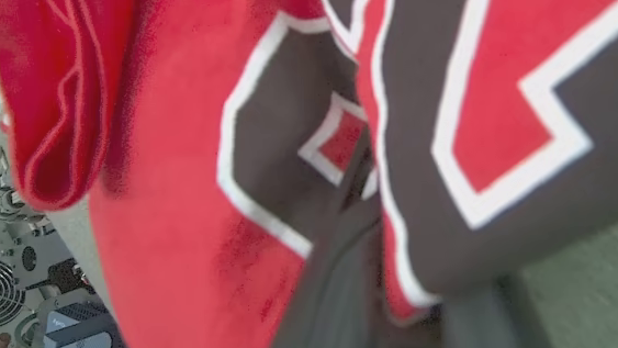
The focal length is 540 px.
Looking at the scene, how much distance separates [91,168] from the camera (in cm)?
16.1

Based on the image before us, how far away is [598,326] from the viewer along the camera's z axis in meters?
0.115

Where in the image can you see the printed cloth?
(470, 71)

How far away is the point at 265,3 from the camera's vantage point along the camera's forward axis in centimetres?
11.5

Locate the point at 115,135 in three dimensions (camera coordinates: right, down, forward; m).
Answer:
(-0.053, -0.011, 0.158)

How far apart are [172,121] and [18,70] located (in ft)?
0.176

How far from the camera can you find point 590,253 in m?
0.114

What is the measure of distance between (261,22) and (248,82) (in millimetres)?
14

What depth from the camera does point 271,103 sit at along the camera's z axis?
4.47 inches

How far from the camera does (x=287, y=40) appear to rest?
11.4 centimetres

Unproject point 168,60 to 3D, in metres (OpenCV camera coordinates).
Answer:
(-0.036, -0.030, 0.144)

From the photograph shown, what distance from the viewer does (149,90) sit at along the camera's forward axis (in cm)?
14.8

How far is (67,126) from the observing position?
6.38 inches
